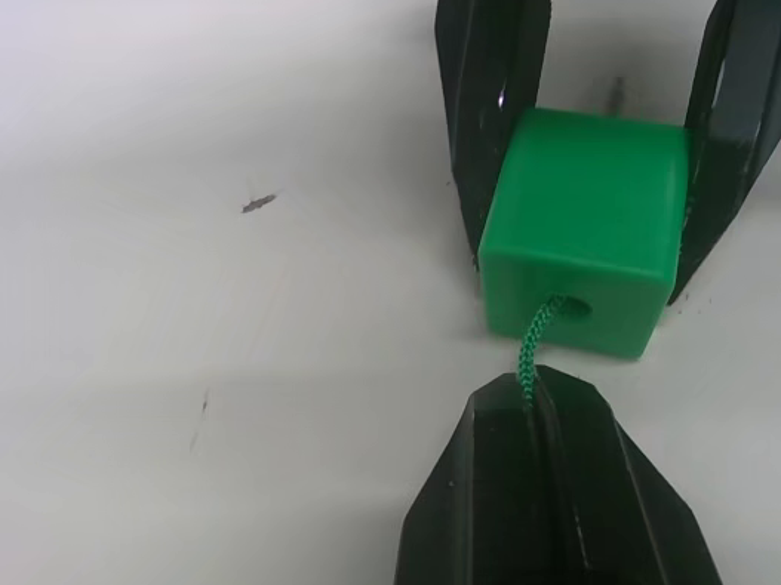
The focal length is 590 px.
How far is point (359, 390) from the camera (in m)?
0.102
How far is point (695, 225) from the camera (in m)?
0.092
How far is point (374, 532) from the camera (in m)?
0.090
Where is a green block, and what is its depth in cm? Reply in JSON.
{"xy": [587, 211], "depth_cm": 8.7}
